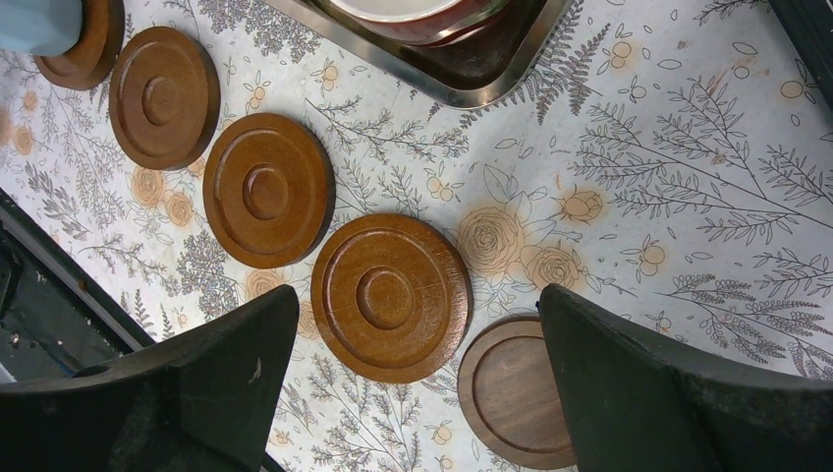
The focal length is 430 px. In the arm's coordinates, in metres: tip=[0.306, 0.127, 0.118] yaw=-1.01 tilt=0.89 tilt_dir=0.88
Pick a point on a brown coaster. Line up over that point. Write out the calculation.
Brown coaster: at (390, 296)
Going straight down, the gripper lands at: (488, 263)
Gap right in the image ≈ -0.063 m
Gap up in the image ≈ -0.023 m
Image right, in the arm's axes = (cos(yaw), sin(yaw)) = (cos(-1.01), sin(-1.01)) = (0.532, -0.847)
Image up, in the arm's axes = (-sin(yaw), cos(yaw)) = (0.847, 0.532)
Move = gap right · image right + gap up · image up = -0.063 · (0.532, -0.847) + (-0.023) · (0.847, 0.532) = (-0.053, 0.041) m
New position = tip + move = (0.306, 0.127) + (-0.053, 0.041) = (0.253, 0.168) m
Distance to move = √((-0.053)² + 0.041²) = 0.067 m
Lined up already (within 0.02 m)? 0.067 ≥ 0.02, so no
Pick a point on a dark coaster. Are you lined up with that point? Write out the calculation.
Dark coaster: at (516, 394)
Going straight down, the gripper lands at: (488, 263)
Gap right in the image ≈ 0.017 m
Gap up in the image ≈ -0.077 m
Image right, in the arm's axes = (cos(yaw), sin(yaw)) = (cos(-1.01), sin(-1.01)) = (0.532, -0.847)
Image up, in the arm's axes = (-sin(yaw), cos(yaw)) = (0.847, 0.532)
Move = gap right · image right + gap up · image up = 0.017 · (0.532, -0.847) + (-0.077) · (0.847, 0.532) = (-0.056, -0.055) m
New position = tip + move = (0.306, 0.127) + (-0.056, -0.055) = (0.250, 0.072) m
Distance to move = √((-0.056)² + (-0.055)²) = 0.078 m
Lined up (within 0.02 m)? 0.078 ≥ 0.02, so no
